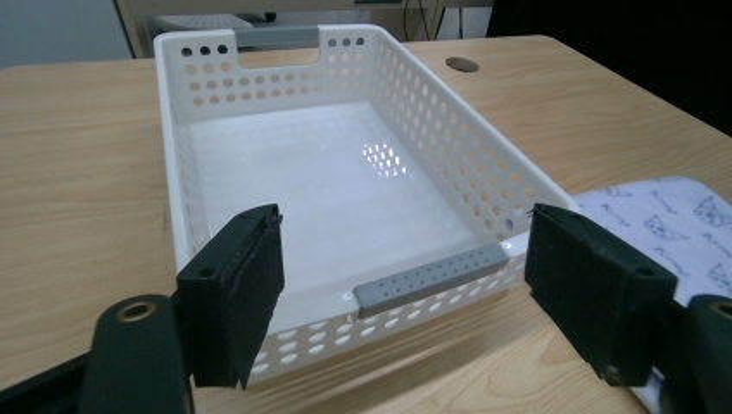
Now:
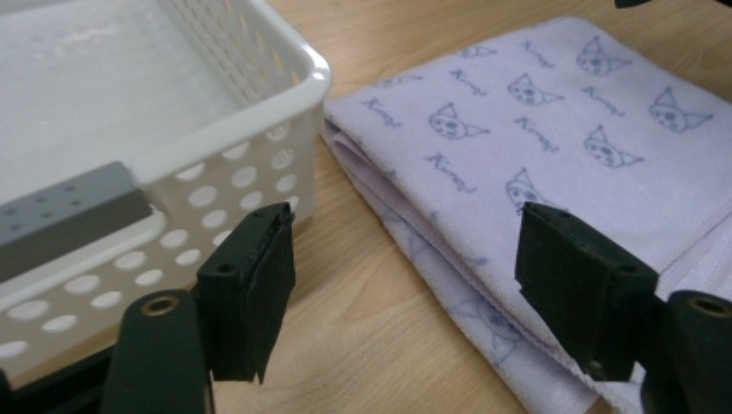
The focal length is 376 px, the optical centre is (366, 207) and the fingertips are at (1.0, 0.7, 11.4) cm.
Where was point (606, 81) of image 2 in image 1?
[720, 231]
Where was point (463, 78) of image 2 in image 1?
[610, 211]
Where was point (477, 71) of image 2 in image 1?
[620, 207]
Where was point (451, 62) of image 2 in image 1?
[600, 198]
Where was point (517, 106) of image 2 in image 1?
[653, 238]
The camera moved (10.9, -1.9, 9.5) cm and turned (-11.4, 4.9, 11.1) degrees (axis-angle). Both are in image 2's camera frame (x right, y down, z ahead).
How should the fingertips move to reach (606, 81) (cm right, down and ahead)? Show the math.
Same point in image 1: (720, 231)
Lens distortion: small
Corrected for the turn = (720, 231) rotated by (11.4, -4.9, -11.1) degrees = (662, 95)
Disparity in x = 662 − 606 = 56 px
Pixels from centre = 662 − 366 = 296 px
Depth = (focal length × move right − pixels from centre × move ahead) ÷ disparity = (376 × 10.9 − 296 × 9.5) ÷ 56 = (4098.4 − 2812) ÷ 56 = 1286.4 ÷ 56 = 23.0 cm
Right of the camera ≈ 14.9 cm
Down from the camera ≈ -7.8 cm
Offset = (right, down, depth) − fingertips = (14.9, -7.8, 23.0) − (1.0, 0.7, 11.4) = (13.9, -8.5, 11.6) cm
Between the fingers? no
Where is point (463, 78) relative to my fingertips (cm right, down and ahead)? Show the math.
Same point in image 1: (610, 211)
Lens distortion: small
Corrected for the turn = (610, 211) rotated by (11.4, -4.9, -11.1) degrees = (562, 94)
Disparity in x = 562 − 463 = 99 px
Pixels from centre = 562 − 366 = 196 px
Depth = (focal length × move right − pixels from centre × move ahead) ÷ disparity = (376 × 10.9 − 196 × 9.5) ÷ 99 = (4098.4 − 1862) ÷ 99 = 2236.4 ÷ 99 = 22.6 cm
Right of the camera = (x − centre x) × depth ÷ focal length = (463 − 366) × 22.6 ÷ 376 = 5.8 cm
Down from the camera = (y − centre y) × depth ÷ focal length = (78 − 207) × 22.6 ÷ 376 = -7.8 cm
Offset = (right, down, depth) − fingertips = (5.8, -7.8, 22.6) − (1.0, 0.7, 11.4) = (4.8, -8.5, 11.2) cm
Between the fingers? no
